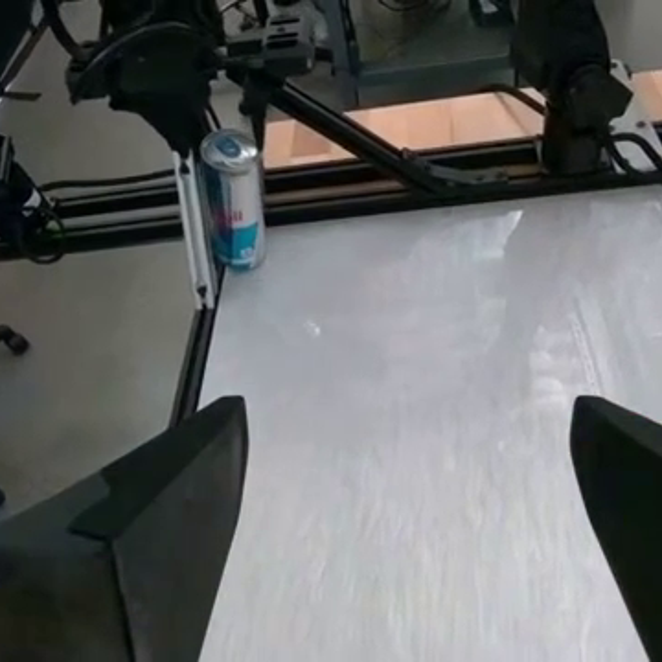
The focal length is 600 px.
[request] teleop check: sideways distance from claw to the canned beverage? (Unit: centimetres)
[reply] left 11.7cm
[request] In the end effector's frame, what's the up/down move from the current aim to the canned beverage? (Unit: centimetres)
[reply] up 1.9cm
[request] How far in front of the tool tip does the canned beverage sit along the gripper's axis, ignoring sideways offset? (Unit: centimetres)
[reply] 42.8cm
